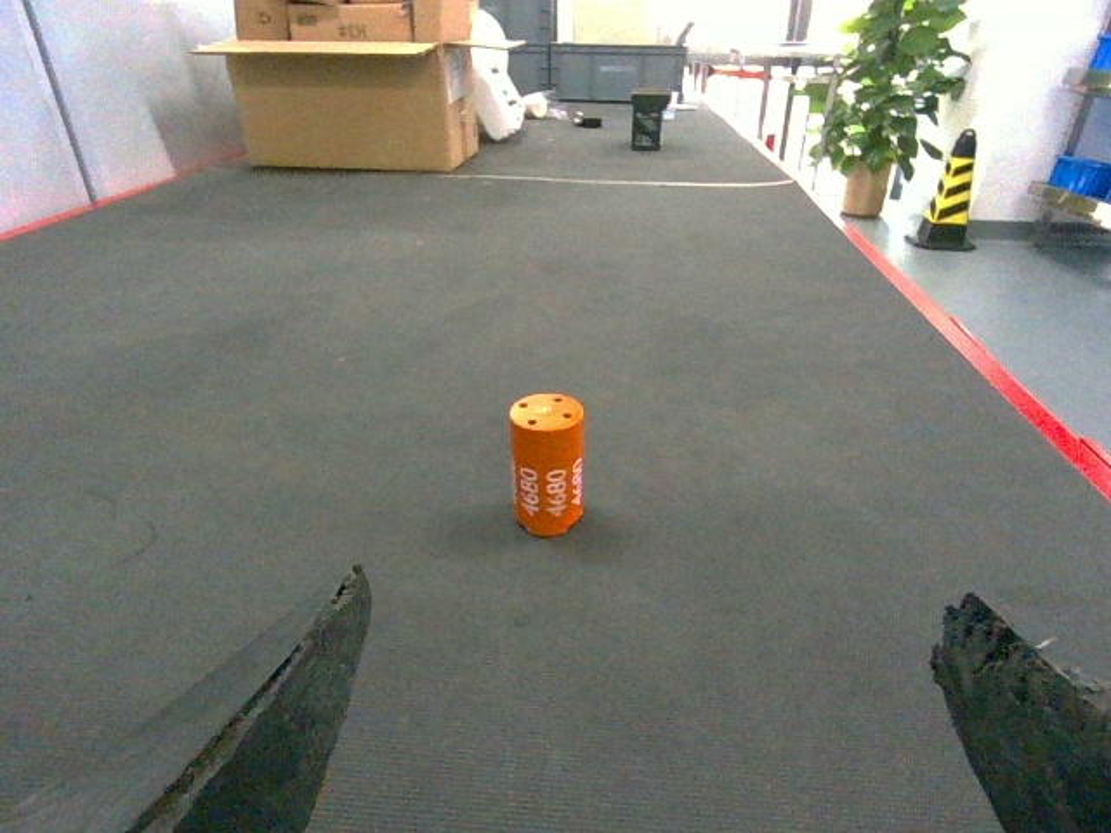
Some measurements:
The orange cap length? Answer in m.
approximately 0.089 m
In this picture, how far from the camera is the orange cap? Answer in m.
approximately 0.402 m
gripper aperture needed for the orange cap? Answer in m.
approximately 0.041 m
